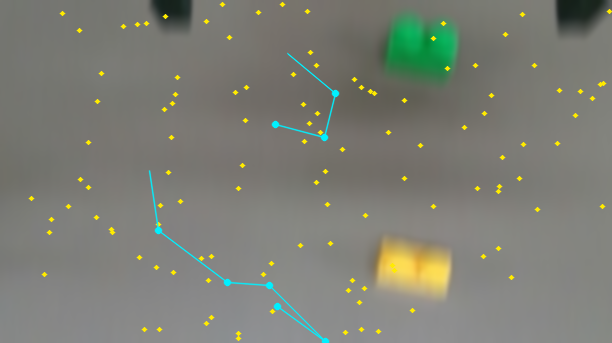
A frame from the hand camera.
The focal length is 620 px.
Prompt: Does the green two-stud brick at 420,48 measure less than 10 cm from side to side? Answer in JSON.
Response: {"result": true}

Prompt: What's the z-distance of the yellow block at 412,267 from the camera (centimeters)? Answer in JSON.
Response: {"result_cm": 53.5}

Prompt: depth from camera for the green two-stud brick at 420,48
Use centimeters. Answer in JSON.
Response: {"result_cm": 56.6}

